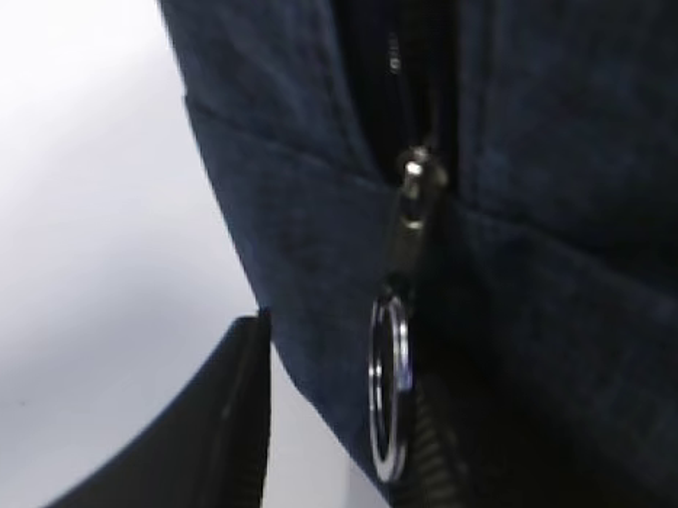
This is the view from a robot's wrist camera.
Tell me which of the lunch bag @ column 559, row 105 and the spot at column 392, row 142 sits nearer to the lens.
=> the lunch bag @ column 559, row 105
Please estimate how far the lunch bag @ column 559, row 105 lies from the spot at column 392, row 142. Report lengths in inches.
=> 1.0 inches
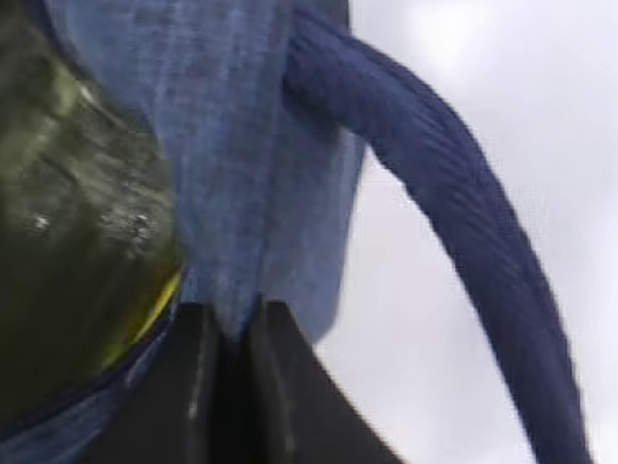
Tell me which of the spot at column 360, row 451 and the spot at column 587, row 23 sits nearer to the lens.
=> the spot at column 360, row 451
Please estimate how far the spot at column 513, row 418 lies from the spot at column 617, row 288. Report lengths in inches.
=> 2.7 inches
